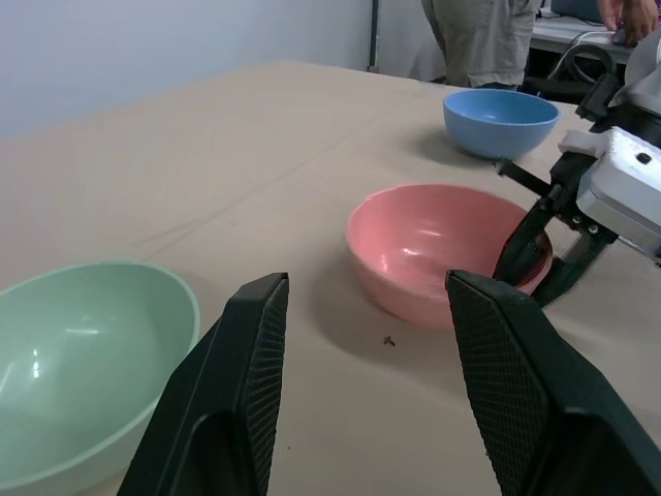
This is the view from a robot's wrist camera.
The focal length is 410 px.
<question>Find the depth of the surface at (x=510, y=430).</question>
<answer>approximately 2.7 inches</answer>
<question>Which is the closer of the two, the surface at (x=64, y=336) or the pink bowl near (x=439, y=242)?</question>
<answer>the surface at (x=64, y=336)</answer>
<question>Tell me how far into the scene the surface at (x=63, y=366) sits, measured from the camera.</question>
<answer>approximately 9.1 inches</answer>
<question>Nearer to camera: the surface at (x=571, y=176), or the surface at (x=375, y=145)?</question>
<answer>the surface at (x=571, y=176)</answer>
<question>Tell me the distance between the camera and the surface at (x=587, y=253).</question>
<answer>approximately 8.6 inches</answer>
<question>How far from the camera would you say the surface at (x=234, y=377) is?</question>
<answer>approximately 2.5 inches</answer>
<question>how far away is the pink bowl near (x=439, y=242) from the surface at (x=587, y=253)</question>
<answer>approximately 4.4 inches</answer>
<question>how far between the surface at (x=64, y=336) and the surface at (x=63, y=366)</question>
<answer>approximately 0.7 inches</answer>
